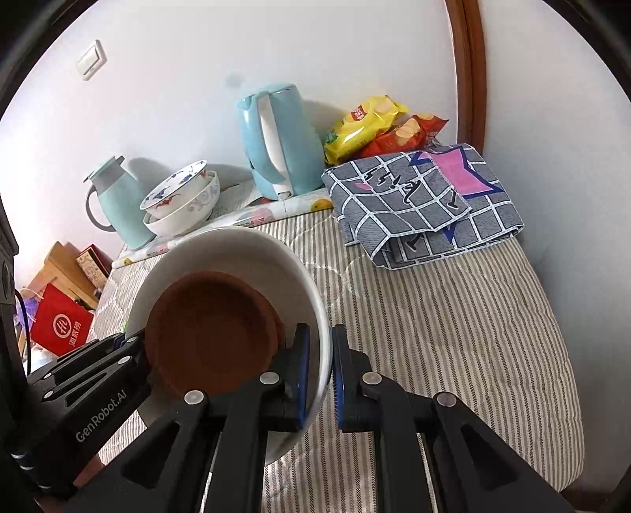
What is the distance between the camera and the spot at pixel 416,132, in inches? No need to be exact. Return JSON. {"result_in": 12}
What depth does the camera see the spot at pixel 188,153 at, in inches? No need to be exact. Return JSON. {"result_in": 19}
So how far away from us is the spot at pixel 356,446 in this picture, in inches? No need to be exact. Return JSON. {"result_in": 7}
